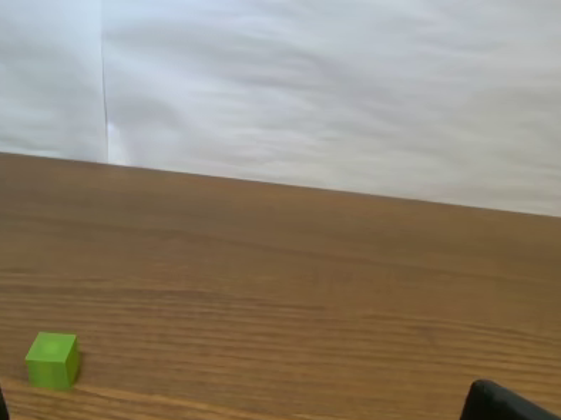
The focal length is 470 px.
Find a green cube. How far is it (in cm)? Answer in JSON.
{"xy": [51, 360], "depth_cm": 30.5}
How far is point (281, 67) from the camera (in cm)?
55.3
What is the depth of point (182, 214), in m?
0.538
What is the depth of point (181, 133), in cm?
61.0
